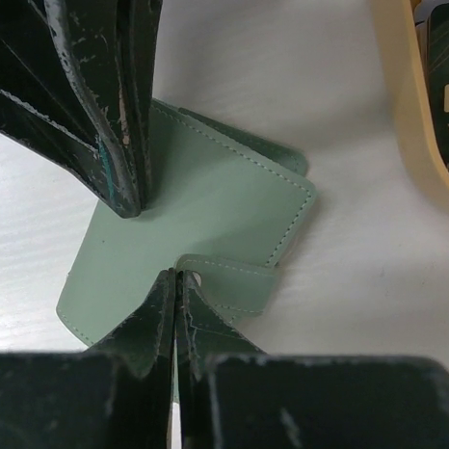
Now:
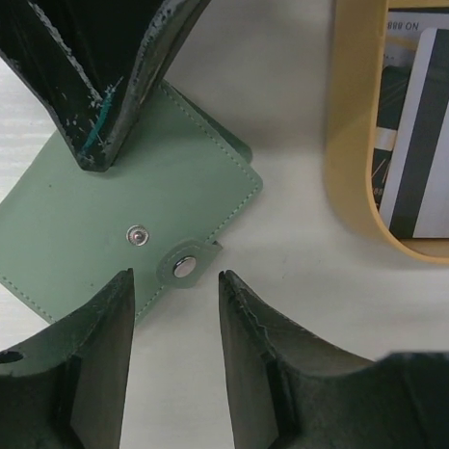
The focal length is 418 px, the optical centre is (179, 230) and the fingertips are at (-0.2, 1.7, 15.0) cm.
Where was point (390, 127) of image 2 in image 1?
out of view
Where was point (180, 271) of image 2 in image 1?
[242, 300]
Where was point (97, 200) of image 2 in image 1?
[144, 245]
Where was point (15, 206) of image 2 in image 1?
[83, 266]
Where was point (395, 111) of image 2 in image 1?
out of view
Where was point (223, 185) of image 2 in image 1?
[268, 202]
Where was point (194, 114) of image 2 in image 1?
[218, 136]
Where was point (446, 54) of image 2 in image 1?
out of view
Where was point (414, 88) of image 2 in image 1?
out of view
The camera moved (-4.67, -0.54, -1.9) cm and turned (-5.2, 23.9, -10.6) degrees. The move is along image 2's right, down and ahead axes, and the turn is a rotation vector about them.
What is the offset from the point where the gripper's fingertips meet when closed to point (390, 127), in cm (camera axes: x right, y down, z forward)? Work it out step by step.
Same point in image 1: out of view, so can't triangulate
Estimated depth ≈ 16.9 cm
Right of the camera = (x - centre x) × depth / focal length = (390 - 179) × 16.9 / 418 = 8.5 cm
Down from the camera = (y - centre y) × depth / focal length = (127 - 230) × 16.9 / 418 = -4.2 cm
Offset = (right, down, depth) - fingertips = (8.5, -4.2, 16.9) - (-0.2, 1.7, 15.0) = (8.7, -5.9, 1.9) cm
Is that point where the fingertips would close? no
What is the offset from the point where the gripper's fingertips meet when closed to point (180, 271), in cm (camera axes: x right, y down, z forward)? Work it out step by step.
Same point in image 1: (242, 300)
Lens distortion: small
Without the rotation = (242, 300) rotated by (5.2, -23.9, 10.6) degrees = (55, 257)
Shift in x = 55 - 180 = -125 px
Pixels from centre = 55 - 179 = -124 px
Depth = (focal length × move right - pixels from centre × move ahead) / shift = (418 × (-4.67) - (-124) × (-1.9)) / (-125) = (-1952.06 - 235.6) / (-125) = -2187.66 / (-125) = 17.5 cm
Right of the camera = (x - centre x) × depth / focal length = (180 - 179) × 17.5 / 418 = 0.0 cm
Down from the camera = (y - centre y) × depth / focal length = (271 - 230) × 17.5 / 418 = 1.7 cm
Offset = (right, down, depth) - fingertips = (0.0, 1.7, 17.5) - (-0.2, 1.7, 15.0) = (0.2, 0.0, 2.5) cm
Is that point where the fingertips would close? no
